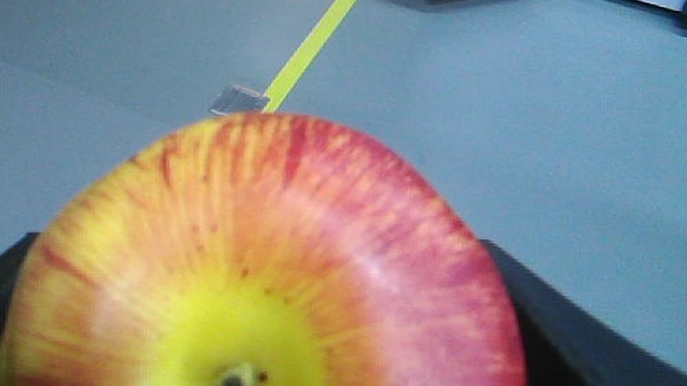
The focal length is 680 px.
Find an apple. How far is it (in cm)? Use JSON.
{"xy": [261, 296], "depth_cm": 8.7}
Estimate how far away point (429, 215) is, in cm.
9.4
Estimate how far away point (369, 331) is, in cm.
8.4
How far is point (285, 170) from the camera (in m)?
0.094
